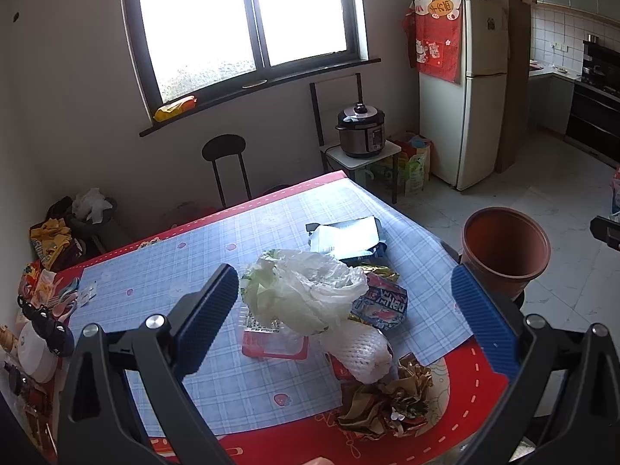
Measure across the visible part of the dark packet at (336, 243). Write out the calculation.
Physical span ≈ 16.0 cm
Edges: (309, 247), (383, 238)
Apparent span = √((383 − 309)² + (247 − 238)²) = 75 px
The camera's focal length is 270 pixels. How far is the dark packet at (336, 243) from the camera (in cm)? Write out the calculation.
Distance = focal length × physical span / apparent span = 270 × 16.0 / 75 = 57.6 cm
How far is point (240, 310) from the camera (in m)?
0.49
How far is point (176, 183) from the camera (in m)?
1.33
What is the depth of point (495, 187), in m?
1.87
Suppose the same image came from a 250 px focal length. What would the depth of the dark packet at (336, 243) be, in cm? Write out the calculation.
Distance = focal length × physical span / apparent span = 250 × 16.0 / 75 = 53.3 cm
